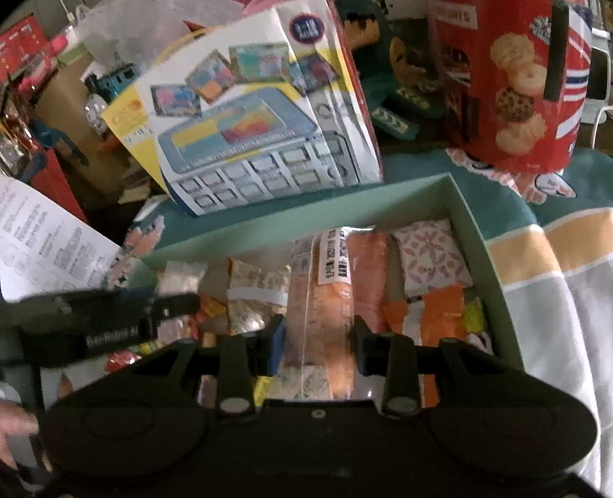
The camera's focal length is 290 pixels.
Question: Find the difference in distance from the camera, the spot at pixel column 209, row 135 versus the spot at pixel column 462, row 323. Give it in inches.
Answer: 4.7 in

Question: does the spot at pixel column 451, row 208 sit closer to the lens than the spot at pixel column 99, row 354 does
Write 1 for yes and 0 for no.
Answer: 0

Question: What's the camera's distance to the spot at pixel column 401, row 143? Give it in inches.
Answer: 13.7 in

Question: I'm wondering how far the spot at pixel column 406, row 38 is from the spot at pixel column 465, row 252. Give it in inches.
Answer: 23.1 in

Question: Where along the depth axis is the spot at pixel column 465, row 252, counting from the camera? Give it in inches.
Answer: 9.1 in

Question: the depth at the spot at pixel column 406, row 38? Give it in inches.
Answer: 20.1 in

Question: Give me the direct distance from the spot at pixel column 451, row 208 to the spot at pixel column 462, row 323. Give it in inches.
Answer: 4.6 in

